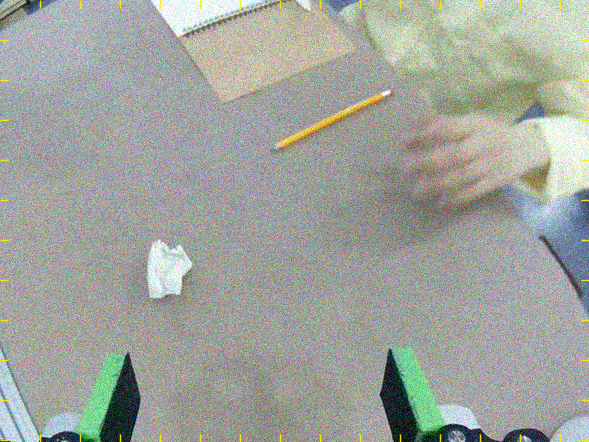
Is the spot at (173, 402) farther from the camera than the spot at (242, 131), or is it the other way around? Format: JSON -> {"estimate": "spot at (242, 131)"}
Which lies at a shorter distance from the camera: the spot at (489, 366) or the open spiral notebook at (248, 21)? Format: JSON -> {"estimate": "spot at (489, 366)"}
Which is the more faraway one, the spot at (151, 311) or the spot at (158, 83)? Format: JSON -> {"estimate": "spot at (158, 83)"}
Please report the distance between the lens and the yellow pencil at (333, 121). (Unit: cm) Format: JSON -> {"estimate_cm": 52.8}
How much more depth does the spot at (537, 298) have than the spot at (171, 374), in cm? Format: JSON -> {"estimate_cm": 6.2}
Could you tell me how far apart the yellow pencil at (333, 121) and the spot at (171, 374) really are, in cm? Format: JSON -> {"estimate_cm": 34.3}
